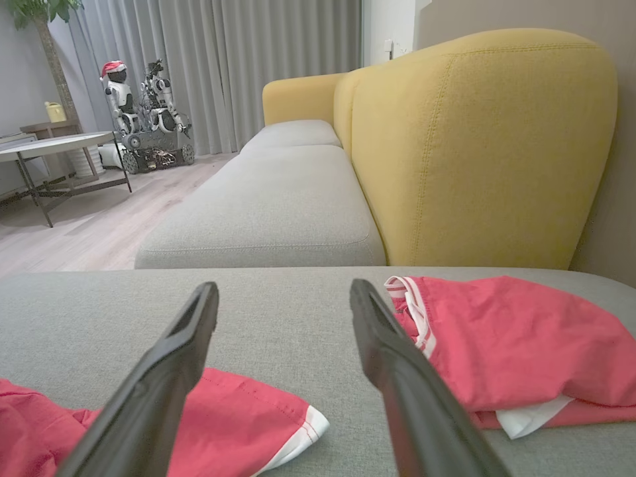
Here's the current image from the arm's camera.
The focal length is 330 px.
Which object lies further away from the lens, the point at (350, 49) or the point at (212, 391)? -> the point at (350, 49)
I need to know which of the point at (230, 451) and the point at (491, 197) is farther from the camera. -> the point at (491, 197)
What is the depth value of the point at (429, 114)? -> about 55.1 centimeters
Say how far the point at (491, 197) is from the point at (350, 49). -> about 339.2 centimeters
What depth would a depth sensor at the camera report for the point at (77, 80)? -> about 318.1 centimeters
Find the distance between the point at (105, 21) and the camera. -> about 317.5 centimeters
